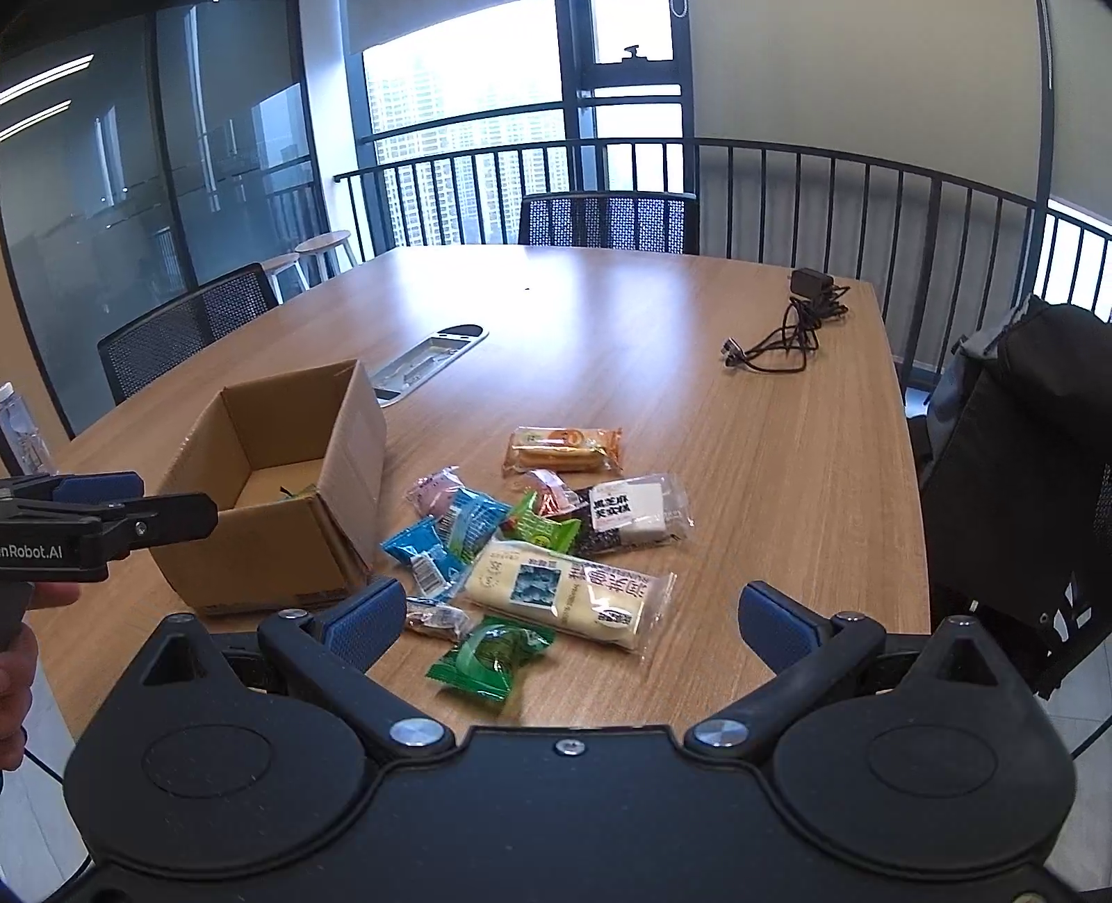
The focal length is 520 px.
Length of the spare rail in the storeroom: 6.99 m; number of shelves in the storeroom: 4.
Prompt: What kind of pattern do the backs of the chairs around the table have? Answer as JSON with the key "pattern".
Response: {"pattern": "mesh"}

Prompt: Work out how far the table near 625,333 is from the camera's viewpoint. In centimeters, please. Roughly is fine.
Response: Approx. 68 centimetres.

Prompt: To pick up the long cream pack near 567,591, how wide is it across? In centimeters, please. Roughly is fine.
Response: Approx. 5 centimetres.

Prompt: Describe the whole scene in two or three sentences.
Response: A wooden table in a room with large windows holds an open cardboard box and a cluster of colourful wrapped packs. A black cable with an adapter lies farther back on the table, and mesh-backed chairs stand around it. A black gripper with blue pads fills the foreground, and part of another device held by a hand shows at the left edge.

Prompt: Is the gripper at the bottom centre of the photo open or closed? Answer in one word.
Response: Open

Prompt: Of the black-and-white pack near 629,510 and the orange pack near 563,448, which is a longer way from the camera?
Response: The orange pack.

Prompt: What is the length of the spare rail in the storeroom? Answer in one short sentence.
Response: The spare rail is 6.99 m long.

